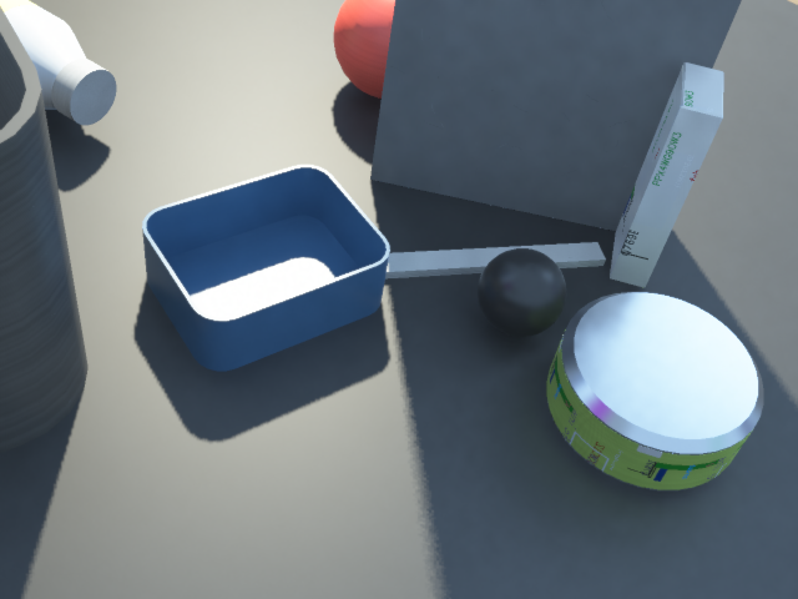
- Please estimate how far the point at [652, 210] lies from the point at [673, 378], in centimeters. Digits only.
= 8.9
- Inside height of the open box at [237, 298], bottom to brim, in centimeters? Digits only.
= 3.1
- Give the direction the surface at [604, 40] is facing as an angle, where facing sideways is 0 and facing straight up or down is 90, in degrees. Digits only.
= 0
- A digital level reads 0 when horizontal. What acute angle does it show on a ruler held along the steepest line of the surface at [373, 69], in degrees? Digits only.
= 89
